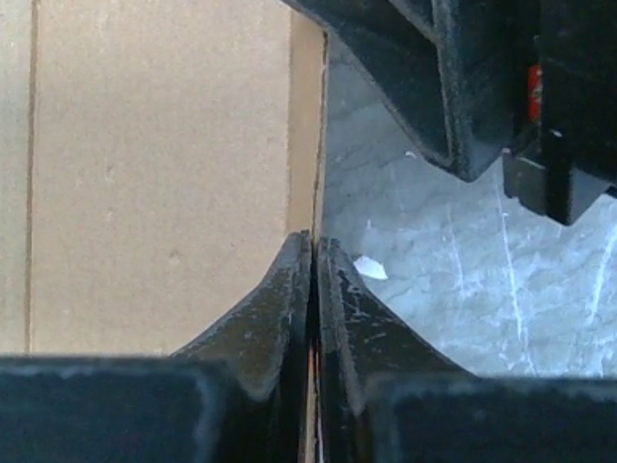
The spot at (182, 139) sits 0.211 m from the camera.
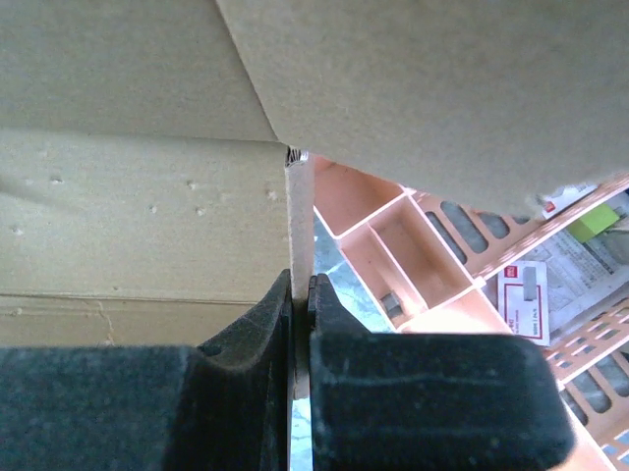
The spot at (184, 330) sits 0.174 m from the camera.
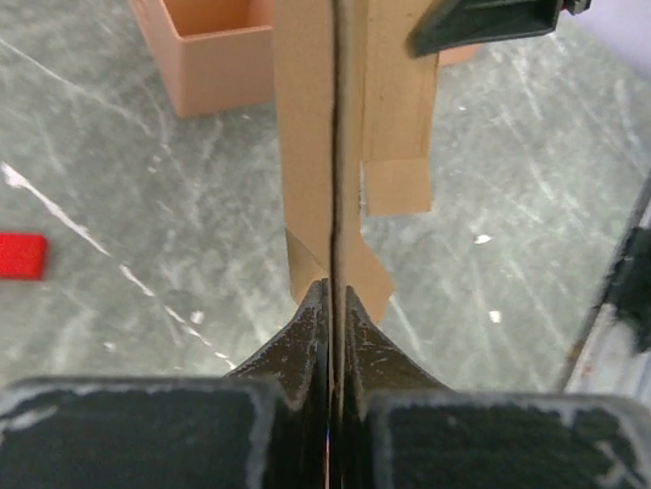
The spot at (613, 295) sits 0.445 m from the camera.
